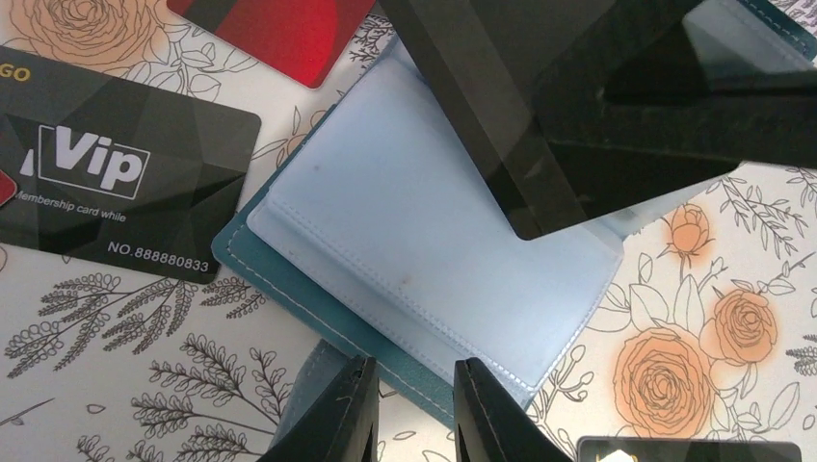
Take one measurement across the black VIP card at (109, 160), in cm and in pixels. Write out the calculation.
Real size ≈ 5.3 cm
Endpoints: (84, 257), (131, 82)
Size in pixels = √((131 − 84)² + (257 − 82)²) = 181 px
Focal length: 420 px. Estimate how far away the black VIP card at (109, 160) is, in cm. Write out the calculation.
Distance from the camera = focal length × real size ÷ size in pixels = 420 × 5.3 ÷ 181 = 12.3 cm
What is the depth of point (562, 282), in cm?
12.4
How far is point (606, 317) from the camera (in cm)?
14.1
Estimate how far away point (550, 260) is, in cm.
12.4
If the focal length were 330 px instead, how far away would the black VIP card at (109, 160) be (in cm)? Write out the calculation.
Distance from the camera = focal length × real size ÷ size in pixels = 330 × 5.3 ÷ 181 = 9.7 cm
